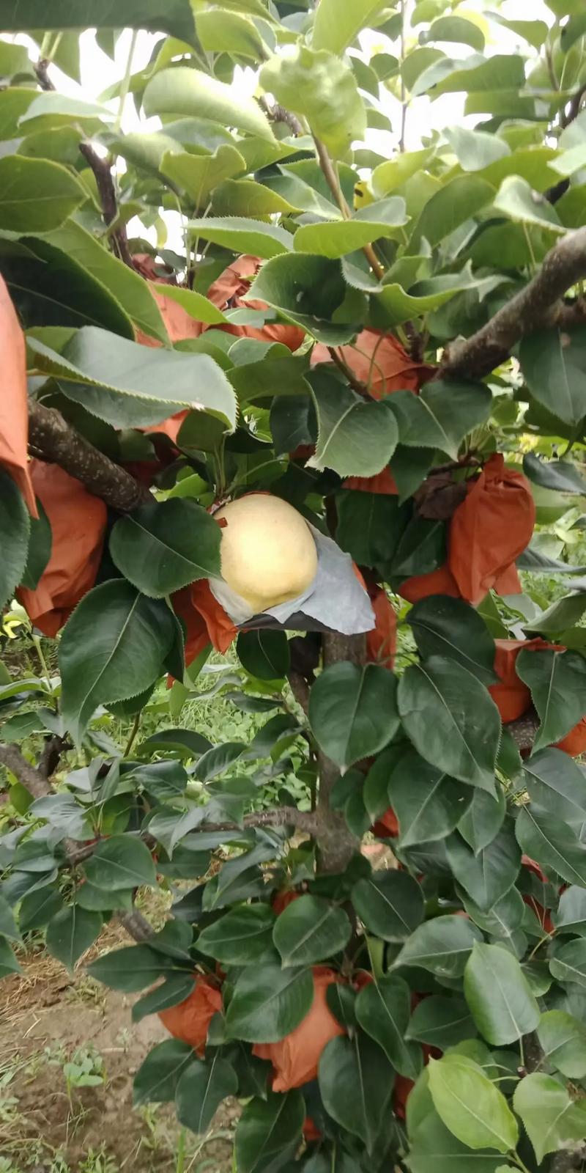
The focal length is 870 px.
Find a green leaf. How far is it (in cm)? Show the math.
Location: (136, 379)
Edge pixels: (35, 358), (234, 400)
Size in the image = √((234 − 35)² + (400 − 358)²) = 203 px
True size ≈ 11.2 cm
Depth = focal length × true size ÷ size in the image = 870 × 11.2 ÷ 203 = 48.0 cm
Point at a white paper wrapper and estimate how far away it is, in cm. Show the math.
Location: (314, 603)
Edge pixels: (224, 609), (367, 592)
Size in the image = √((367 − 224)² + (609 − 592)²) = 144 px
True size ≈ 10.9 cm
Depth = focal length × true size ÷ size in the image = 870 × 10.9 ÷ 144 = 65.9 cm
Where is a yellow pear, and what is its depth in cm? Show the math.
Location: (266, 550)
Edge pixels: (249, 494), (284, 602)
Size in the image = √((284 − 249)² + (602 − 494)²) = 114 px
True size ≈ 8.4 cm
Depth = focal length × true size ÷ size in the image = 870 × 8.4 ÷ 114 = 64.1 cm
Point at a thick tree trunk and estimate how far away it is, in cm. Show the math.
Location: (328, 772)
Edge pixels: (331, 871), (343, 636)
Size in the image = √((343 − 331)² + (871 − 636)²) = 235 px
True size ≈ 27.0 cm
Depth = focal length × true size ÷ size in the image = 870 × 27.0 ÷ 235 = 100.0 cm
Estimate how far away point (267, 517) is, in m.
0.66
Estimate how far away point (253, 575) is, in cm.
63.0
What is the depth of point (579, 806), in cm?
86.0
